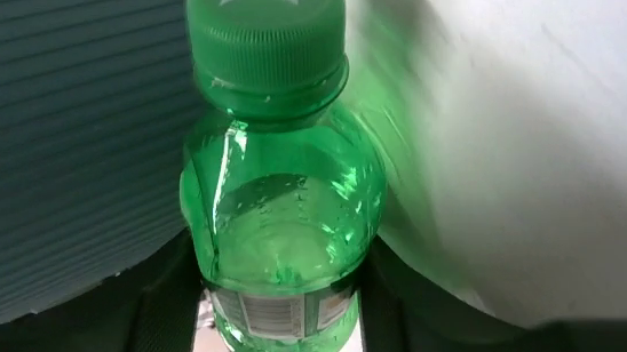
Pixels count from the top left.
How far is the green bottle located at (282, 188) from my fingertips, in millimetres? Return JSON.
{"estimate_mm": 49}

